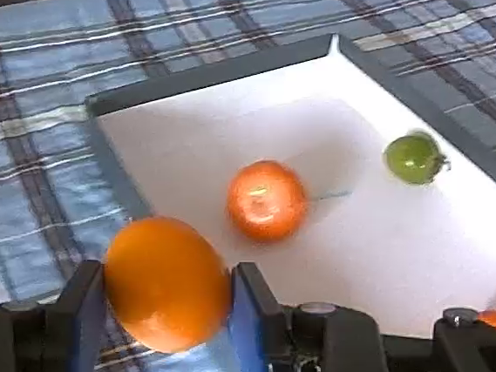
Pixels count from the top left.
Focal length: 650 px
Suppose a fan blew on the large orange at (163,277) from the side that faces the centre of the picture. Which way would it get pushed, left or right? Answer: left
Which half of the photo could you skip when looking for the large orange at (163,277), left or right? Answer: right
